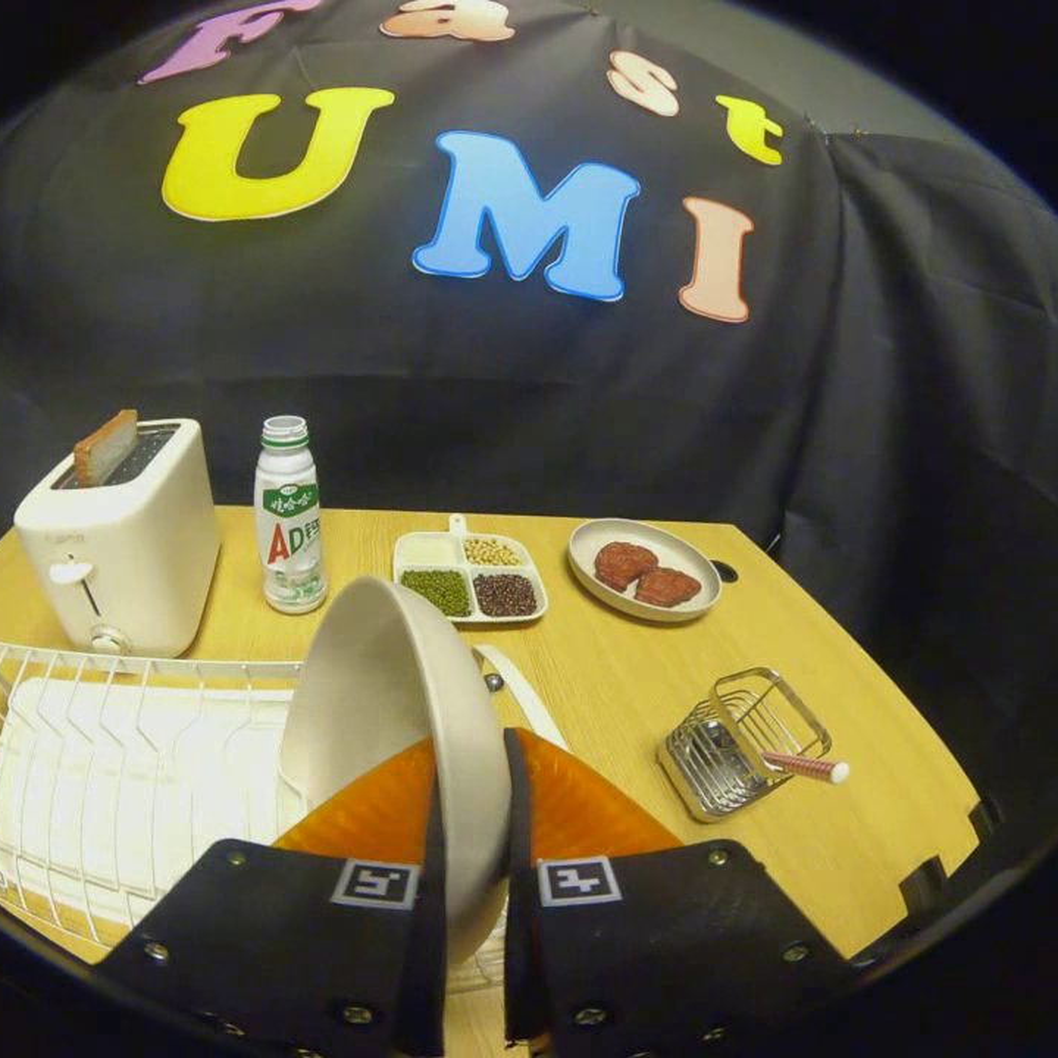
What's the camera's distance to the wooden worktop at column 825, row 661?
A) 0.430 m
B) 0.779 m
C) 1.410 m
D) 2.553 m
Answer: A)
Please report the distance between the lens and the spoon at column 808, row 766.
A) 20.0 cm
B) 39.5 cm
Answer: A)
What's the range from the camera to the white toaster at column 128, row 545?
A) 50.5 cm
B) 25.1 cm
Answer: B)
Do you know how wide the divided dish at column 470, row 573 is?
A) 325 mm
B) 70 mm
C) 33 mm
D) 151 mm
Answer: D)
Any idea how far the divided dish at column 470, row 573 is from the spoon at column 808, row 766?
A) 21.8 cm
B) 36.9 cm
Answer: B)
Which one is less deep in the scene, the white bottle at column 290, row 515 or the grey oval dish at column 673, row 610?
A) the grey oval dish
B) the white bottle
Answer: B)
